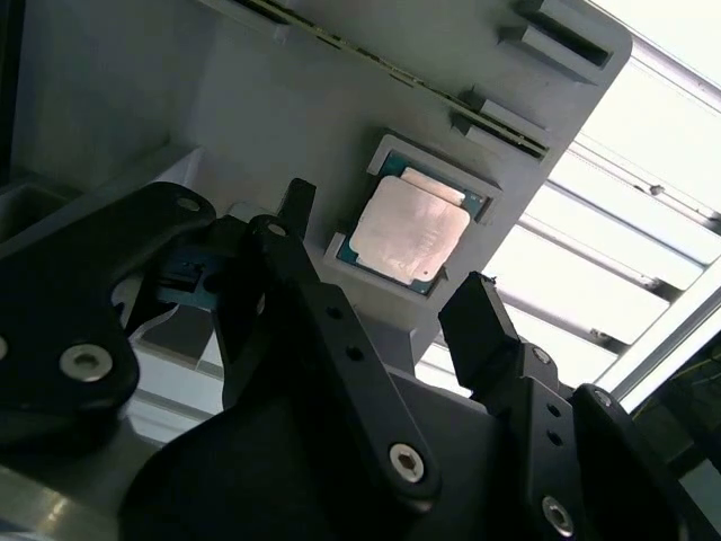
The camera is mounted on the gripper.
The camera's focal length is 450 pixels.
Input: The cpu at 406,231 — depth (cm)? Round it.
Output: approx. 19 centimeters
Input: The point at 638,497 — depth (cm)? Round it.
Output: approx. 9 centimeters
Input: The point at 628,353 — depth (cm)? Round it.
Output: approx. 25 centimeters
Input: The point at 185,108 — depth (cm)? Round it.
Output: approx. 18 centimeters
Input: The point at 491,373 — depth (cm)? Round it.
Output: approx. 12 centimeters
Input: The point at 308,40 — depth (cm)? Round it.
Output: approx. 17 centimeters
